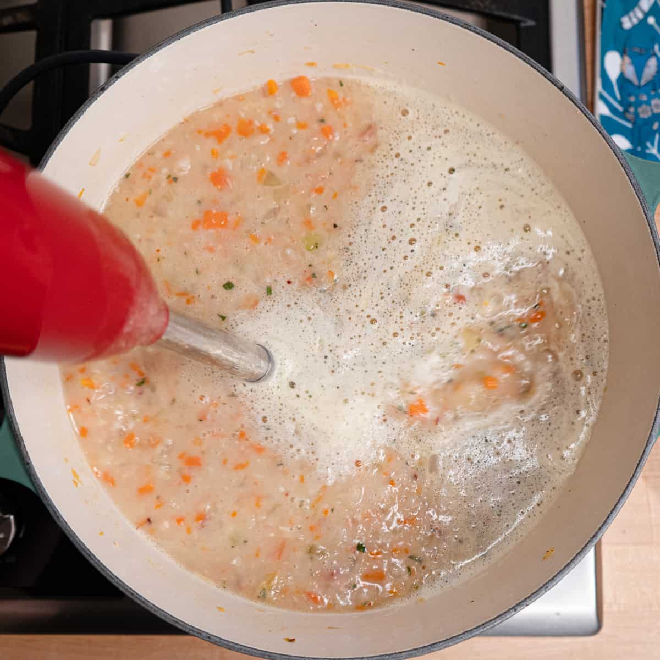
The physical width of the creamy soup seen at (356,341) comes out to 0.265 m.
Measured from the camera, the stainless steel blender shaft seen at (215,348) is 0.403 m away.
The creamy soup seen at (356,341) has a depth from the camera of 0.471 m.
